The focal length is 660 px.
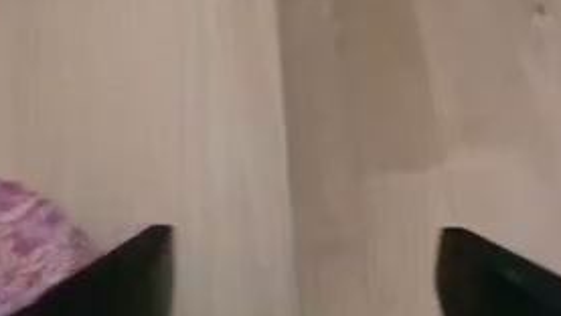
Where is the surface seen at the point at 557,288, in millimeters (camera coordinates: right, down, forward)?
(35, 16, 84)

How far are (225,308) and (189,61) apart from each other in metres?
0.078

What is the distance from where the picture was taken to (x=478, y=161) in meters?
0.324

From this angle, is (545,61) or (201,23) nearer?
(201,23)

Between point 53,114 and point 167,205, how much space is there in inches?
2.07

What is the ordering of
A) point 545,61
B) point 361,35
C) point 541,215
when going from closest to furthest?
point 541,215, point 545,61, point 361,35

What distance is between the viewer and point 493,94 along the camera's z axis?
1.121ft

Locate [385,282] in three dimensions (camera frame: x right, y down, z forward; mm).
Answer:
(47, 56, 302)

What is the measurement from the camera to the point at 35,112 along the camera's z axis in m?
0.199

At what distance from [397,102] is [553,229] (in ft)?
0.324

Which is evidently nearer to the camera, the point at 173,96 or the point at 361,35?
the point at 173,96

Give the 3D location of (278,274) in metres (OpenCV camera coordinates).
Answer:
(-0.001, 0.028, 0.160)

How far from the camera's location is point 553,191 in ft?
1.019

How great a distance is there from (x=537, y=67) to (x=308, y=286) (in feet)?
0.539

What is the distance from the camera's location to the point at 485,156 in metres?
0.325

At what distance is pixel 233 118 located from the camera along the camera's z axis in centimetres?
18.5

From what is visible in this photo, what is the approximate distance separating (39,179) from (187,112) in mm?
47

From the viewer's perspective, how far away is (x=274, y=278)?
0.522ft

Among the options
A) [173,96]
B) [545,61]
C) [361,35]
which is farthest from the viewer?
[361,35]

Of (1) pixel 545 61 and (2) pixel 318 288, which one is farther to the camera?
(1) pixel 545 61

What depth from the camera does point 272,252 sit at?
0.163 metres

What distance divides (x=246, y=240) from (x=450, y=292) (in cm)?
7.2

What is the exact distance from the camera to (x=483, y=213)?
311 mm
